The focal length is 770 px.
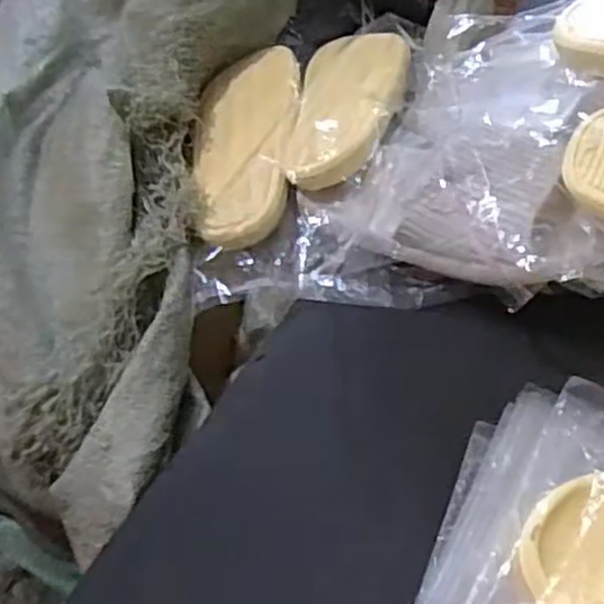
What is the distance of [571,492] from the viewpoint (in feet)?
1.357

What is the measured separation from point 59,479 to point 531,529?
12.15 inches

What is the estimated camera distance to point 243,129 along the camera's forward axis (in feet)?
2.342

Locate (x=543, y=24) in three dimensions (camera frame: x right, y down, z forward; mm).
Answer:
(183, -210, 560)

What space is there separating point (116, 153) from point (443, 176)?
270mm

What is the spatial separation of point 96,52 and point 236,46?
14.1 cm

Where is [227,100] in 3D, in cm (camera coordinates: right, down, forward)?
(-7.1, -19.5, 74.3)

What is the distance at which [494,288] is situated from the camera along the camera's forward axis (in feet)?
1.617

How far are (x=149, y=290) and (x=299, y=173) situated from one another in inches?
5.99

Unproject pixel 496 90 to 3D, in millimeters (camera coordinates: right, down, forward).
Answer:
(141, -154, 544)

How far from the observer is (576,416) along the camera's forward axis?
45.1cm

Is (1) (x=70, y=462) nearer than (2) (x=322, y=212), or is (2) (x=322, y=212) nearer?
(1) (x=70, y=462)

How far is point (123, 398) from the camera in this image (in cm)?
53.9

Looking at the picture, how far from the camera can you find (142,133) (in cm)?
65.9

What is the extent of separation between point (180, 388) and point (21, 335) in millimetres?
114

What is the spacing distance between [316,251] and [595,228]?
219 millimetres

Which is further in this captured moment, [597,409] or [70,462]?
[70,462]

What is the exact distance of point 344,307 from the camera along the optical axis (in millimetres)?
572

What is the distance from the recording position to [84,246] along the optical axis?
598 millimetres

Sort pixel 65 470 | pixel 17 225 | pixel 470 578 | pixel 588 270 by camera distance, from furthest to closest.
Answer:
pixel 17 225, pixel 65 470, pixel 588 270, pixel 470 578

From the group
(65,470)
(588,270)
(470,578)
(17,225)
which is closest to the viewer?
(470,578)

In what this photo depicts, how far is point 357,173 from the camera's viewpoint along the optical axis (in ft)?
2.021

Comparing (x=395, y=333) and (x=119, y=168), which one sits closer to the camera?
(x=395, y=333)
